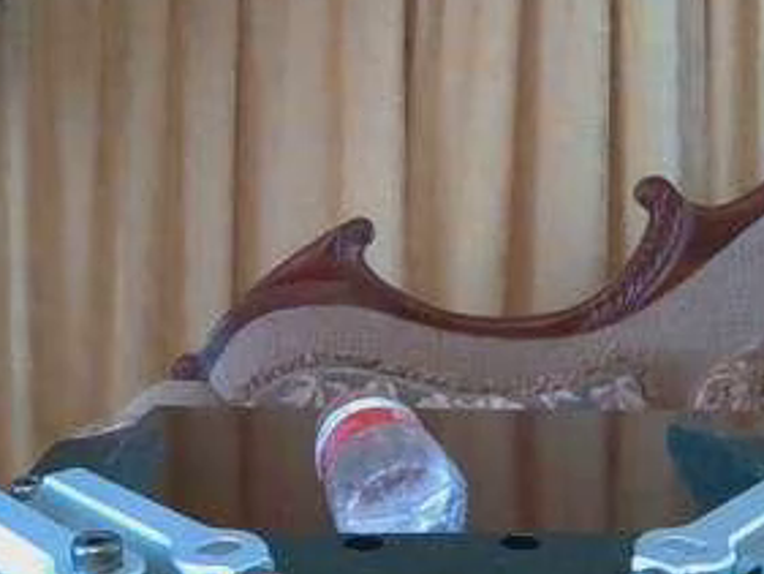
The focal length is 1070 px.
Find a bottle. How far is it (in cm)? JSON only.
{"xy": [387, 471], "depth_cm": 49.8}
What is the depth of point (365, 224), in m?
2.019
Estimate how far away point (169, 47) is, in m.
2.554
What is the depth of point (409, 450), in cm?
51.0
